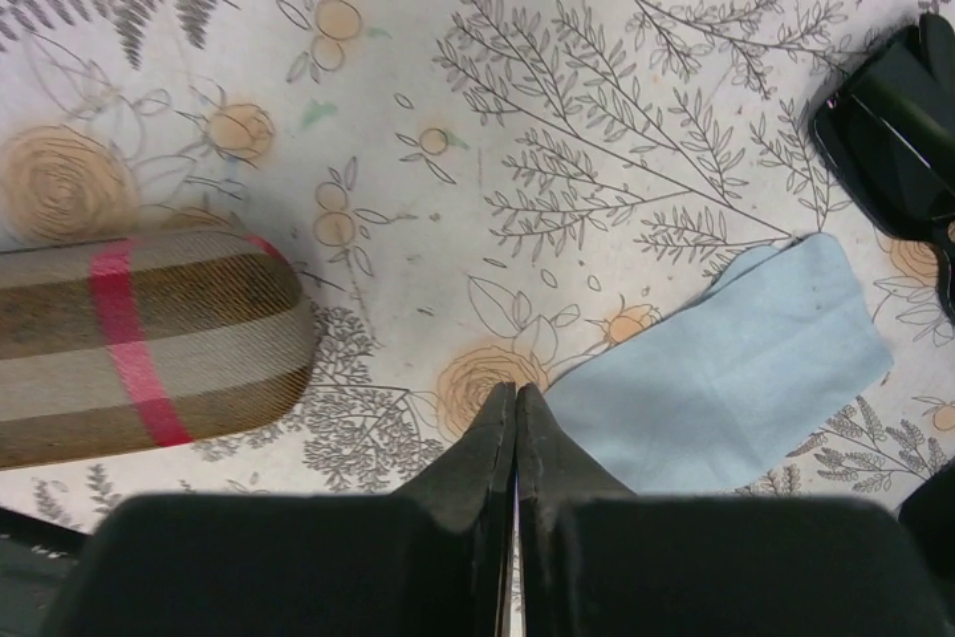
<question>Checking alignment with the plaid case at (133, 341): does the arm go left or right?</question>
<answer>left</answer>
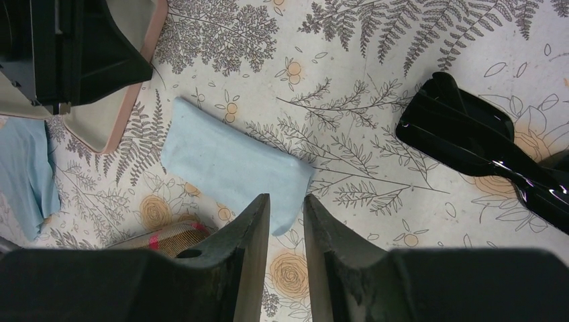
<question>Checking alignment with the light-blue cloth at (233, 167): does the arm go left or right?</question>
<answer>left</answer>
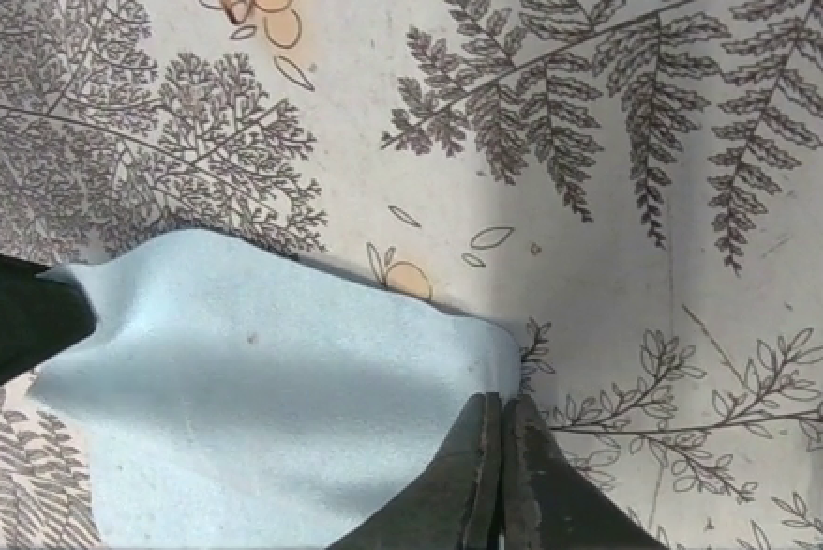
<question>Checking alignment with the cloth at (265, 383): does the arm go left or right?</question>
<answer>left</answer>
